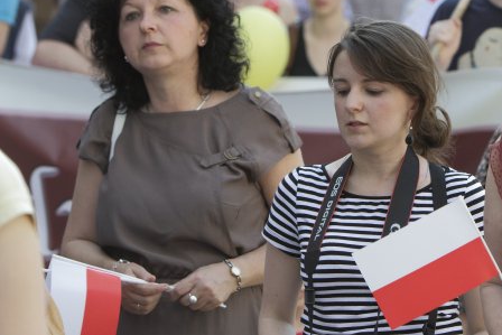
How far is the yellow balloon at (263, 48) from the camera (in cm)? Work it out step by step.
Opposite edges: (259, 6), (267, 90)
Real size ≈ 40.5 cm
Apparent size = √((267 - 259)² + (90 - 6)²) = 84 px
Focal length ≈ 2710 px
Distance = focal length × real size / apparent size = 2710 × 40.5 / 84 = 1306.6 cm
